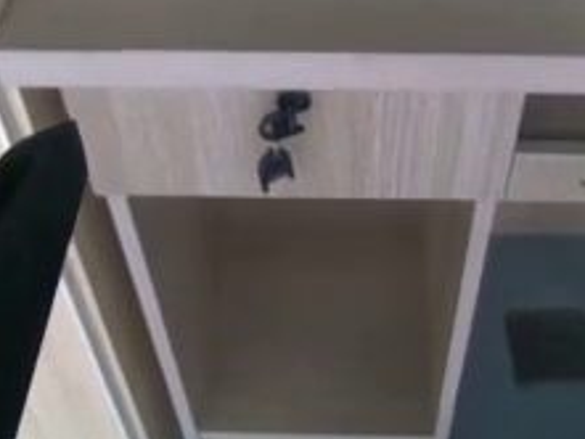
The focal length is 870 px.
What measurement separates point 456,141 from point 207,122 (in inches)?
6.53

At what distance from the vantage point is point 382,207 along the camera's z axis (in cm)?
113.9

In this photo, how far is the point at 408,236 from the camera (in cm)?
111.5

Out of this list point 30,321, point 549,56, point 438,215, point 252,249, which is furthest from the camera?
point 252,249

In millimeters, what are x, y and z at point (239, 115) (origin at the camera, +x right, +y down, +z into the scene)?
(-33, -66, 554)

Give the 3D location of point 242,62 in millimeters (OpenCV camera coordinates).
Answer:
(-29, -92, 509)

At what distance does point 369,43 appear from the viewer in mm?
507

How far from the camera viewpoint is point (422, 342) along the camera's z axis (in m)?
1.030

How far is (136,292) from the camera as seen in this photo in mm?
817

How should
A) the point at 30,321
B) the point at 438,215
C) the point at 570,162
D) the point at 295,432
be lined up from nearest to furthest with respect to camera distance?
1. the point at 30,321
2. the point at 570,162
3. the point at 438,215
4. the point at 295,432

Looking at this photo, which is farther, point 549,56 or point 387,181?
point 387,181

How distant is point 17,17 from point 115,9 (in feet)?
0.192

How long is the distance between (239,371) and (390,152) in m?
0.504

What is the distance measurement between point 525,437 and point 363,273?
0.286m

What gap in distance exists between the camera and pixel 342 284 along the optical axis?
1.076 m

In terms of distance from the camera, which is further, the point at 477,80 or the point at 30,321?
the point at 477,80

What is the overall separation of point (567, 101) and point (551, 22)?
0.317 ft

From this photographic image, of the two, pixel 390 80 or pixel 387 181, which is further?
pixel 387 181

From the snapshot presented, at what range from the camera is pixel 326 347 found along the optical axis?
102.9 centimetres

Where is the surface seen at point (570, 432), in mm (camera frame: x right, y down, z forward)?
(351, 269, 1075)

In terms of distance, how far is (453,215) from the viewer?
765 millimetres

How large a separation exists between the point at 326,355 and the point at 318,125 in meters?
0.513

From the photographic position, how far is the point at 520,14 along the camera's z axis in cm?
52.2
